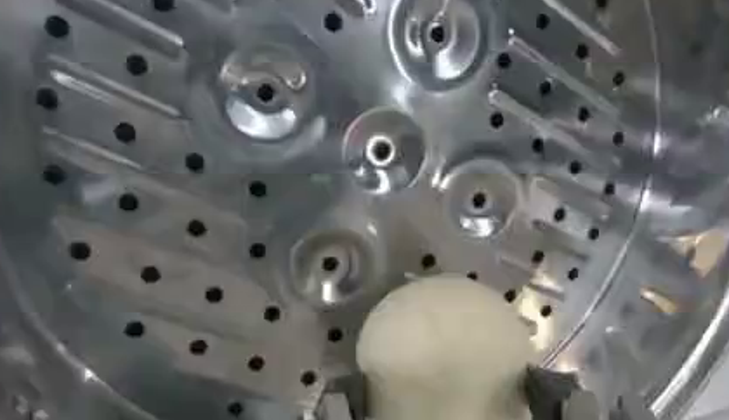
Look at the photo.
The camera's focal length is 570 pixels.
Q: Estimate depth: the perforated tray at (295, 150). (Unit: cm) Format: JSON
A: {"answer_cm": 22.6}
Q: Between the point at (564, 290) and the point at (18, 365), what's closest to the camera? Format: JSON
A: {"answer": "point at (18, 365)"}
Q: Is the point at (111, 47) less than 10 cm from the camera? Format: JSON
A: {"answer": false}
Q: The point at (636, 144) closer than the point at (170, 89)? Format: JSON
A: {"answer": false}
Q: What distance is the point at (683, 268) from the camera at in cm? Format: JSON
A: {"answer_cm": 23.6}
Q: Estimate the camera's range to the point at (264, 365). (Unit: cm) Format: JSON
A: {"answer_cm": 24.3}
Q: How far is the perforated tray at (295, 150) from the point at (636, 144) in cm? Format: JSON
A: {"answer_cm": 16.3}
